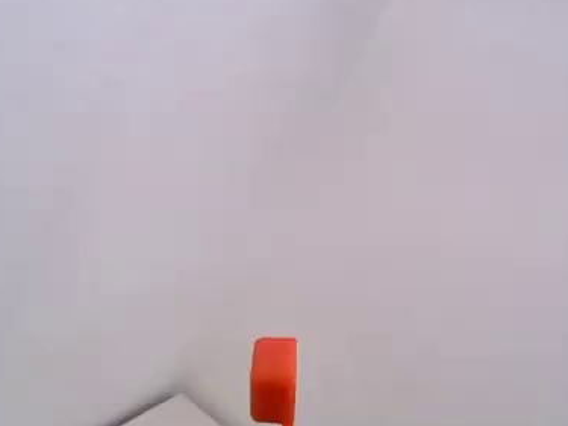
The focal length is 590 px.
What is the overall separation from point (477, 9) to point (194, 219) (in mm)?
465

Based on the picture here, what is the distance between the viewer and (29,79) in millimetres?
422

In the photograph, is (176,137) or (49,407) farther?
(49,407)

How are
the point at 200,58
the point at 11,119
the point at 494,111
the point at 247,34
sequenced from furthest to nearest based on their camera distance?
the point at 494,111 > the point at 247,34 > the point at 200,58 > the point at 11,119

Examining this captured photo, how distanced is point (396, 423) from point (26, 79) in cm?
69.6

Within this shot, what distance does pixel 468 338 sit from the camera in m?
0.820

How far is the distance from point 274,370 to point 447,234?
2.550ft

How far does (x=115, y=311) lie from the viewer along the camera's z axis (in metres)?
0.687

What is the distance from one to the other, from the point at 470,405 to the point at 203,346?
43.4cm

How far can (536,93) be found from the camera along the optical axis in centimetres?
77.9

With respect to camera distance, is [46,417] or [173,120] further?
[46,417]

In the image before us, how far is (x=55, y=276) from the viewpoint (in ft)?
1.827

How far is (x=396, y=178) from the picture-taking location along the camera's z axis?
0.854 m

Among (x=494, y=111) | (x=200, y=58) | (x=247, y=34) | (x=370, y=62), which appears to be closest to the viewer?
(x=200, y=58)

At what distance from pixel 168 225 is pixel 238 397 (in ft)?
1.335

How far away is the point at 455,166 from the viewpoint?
822mm

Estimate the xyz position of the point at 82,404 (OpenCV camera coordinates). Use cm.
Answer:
(-25.6, 24.2, 73.1)

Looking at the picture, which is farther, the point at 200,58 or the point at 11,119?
the point at 200,58

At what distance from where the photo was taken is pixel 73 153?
1.628 feet

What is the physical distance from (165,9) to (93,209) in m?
0.191

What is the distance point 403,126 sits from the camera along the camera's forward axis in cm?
84.8

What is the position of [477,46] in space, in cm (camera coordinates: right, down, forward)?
(25.8, -22.1, 80.7)

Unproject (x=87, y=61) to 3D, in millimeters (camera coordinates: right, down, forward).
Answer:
(-150, -114, 459)
